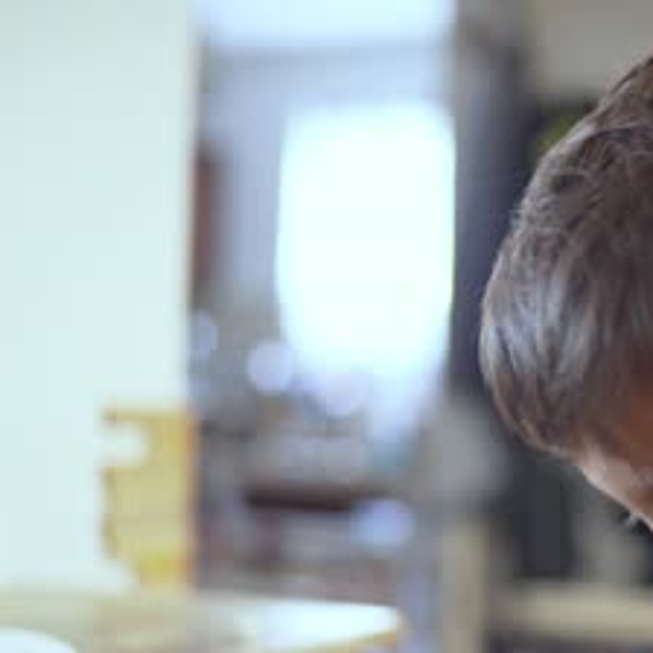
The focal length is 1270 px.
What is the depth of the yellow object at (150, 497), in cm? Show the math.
Edge pixels: (151, 407), (151, 585)
Physical span: about 17.3 cm
Span in the image = 585 - 407 = 178 px
Distance from the camera = focal length * physical span / span in the image = 1270 * 17.3 / 178 = 123.4 cm
